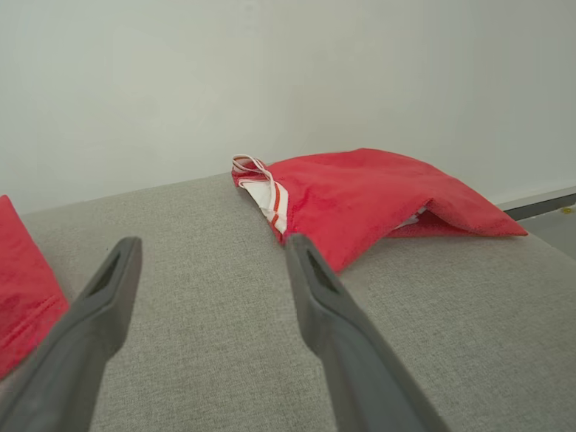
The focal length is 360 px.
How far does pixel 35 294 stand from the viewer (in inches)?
8.18

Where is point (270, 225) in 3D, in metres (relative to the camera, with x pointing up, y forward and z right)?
(-0.009, 0.333, -0.016)

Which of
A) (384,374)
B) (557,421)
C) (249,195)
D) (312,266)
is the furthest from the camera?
(249,195)

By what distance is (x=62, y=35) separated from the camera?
0.481 metres

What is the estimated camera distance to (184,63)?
55.5 cm

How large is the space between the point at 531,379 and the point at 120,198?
0.400 m

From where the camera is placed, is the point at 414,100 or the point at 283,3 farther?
the point at 414,100

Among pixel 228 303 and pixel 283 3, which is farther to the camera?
pixel 283 3

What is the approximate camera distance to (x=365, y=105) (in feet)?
2.266

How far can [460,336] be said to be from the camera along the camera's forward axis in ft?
0.765

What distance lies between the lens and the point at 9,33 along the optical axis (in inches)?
17.94

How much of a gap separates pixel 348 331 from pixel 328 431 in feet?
0.420

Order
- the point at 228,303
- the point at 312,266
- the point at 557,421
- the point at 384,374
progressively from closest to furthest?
1. the point at 384,374
2. the point at 312,266
3. the point at 557,421
4. the point at 228,303

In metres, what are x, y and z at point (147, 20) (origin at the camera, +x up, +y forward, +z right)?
(0.287, 0.515, -0.205)

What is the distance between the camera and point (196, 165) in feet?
2.057

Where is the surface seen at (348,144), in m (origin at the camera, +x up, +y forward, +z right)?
(0.133, 0.711, 0.110)

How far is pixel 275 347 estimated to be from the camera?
21.8 centimetres

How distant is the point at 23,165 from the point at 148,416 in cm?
53.4

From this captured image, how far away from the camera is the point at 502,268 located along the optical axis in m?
0.289

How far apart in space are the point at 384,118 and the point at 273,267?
20.42 inches

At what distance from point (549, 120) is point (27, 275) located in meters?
0.979

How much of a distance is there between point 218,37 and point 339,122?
258 mm

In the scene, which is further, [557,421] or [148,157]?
[148,157]
